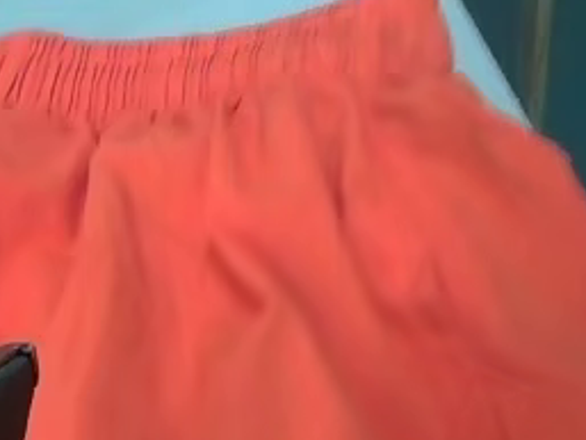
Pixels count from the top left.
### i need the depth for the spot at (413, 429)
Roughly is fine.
It's about 0.19 m away.

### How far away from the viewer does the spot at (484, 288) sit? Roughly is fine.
0.21 m.

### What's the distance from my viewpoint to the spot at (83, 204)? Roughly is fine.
Estimated at 0.25 m.

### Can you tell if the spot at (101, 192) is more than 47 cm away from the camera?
No.

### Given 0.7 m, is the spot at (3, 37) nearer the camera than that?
Yes.

